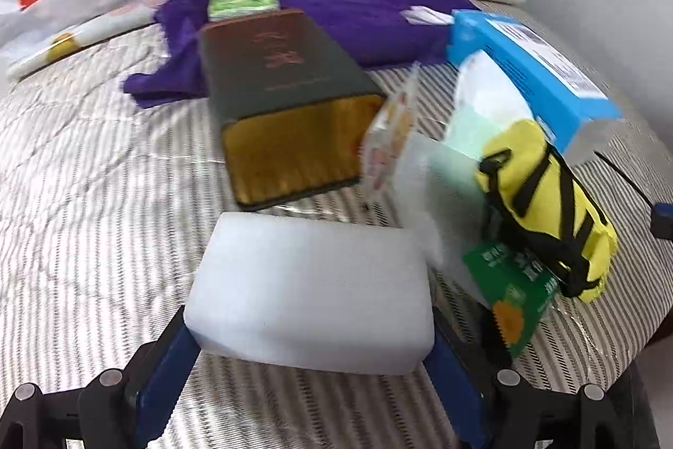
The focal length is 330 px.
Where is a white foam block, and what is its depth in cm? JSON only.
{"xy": [282, 290], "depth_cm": 9.9}
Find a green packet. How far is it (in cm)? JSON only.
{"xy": [518, 287], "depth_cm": 12.4}
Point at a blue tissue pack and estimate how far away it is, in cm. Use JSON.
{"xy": [577, 118], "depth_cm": 15.3}
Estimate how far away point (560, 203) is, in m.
0.130
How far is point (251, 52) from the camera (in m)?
0.155
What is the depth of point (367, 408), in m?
0.123
